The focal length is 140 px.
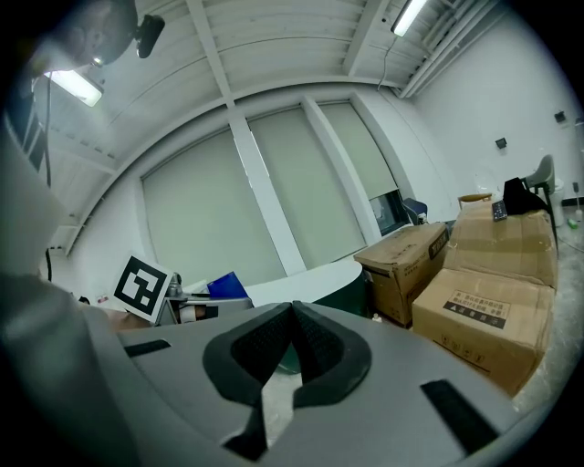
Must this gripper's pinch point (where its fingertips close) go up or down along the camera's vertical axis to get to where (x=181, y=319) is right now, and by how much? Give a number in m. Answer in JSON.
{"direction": "down", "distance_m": 0.057}

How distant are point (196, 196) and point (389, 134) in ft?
8.256

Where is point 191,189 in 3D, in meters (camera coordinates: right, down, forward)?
(-1.188, -0.531, 1.363)

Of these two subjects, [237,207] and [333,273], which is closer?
[333,273]

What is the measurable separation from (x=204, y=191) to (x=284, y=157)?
985 mm

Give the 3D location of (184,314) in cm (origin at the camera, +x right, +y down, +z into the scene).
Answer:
(-13.8, 10.2, 13.5)

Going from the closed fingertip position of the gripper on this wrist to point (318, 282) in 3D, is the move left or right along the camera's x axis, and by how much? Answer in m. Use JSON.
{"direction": "right", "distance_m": 0.196}

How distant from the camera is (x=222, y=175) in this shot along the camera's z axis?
138.5cm

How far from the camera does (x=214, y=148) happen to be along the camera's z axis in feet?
4.530

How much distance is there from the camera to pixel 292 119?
57.24 inches

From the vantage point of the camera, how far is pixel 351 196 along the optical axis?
4.686 ft

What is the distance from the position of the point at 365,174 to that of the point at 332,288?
4.781 ft

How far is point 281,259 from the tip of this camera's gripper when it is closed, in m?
1.238

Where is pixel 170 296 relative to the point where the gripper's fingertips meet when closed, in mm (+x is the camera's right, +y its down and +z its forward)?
(-150, 27, 26)

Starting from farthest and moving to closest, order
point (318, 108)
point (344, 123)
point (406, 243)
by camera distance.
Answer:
1. point (344, 123)
2. point (318, 108)
3. point (406, 243)

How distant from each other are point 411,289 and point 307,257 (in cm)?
98.4

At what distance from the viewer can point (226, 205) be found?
4.553ft

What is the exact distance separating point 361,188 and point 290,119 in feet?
4.049

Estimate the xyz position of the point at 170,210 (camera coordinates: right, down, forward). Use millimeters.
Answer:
(-1492, -296, 1345)

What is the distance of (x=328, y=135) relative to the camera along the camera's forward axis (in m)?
1.301

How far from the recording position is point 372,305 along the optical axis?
1.013m

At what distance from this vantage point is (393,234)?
111.5 cm

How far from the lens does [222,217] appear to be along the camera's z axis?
1385 millimetres

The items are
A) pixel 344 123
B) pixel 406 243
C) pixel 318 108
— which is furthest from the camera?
pixel 344 123

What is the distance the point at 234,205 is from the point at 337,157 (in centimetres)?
123.3

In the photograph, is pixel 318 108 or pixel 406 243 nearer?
pixel 406 243
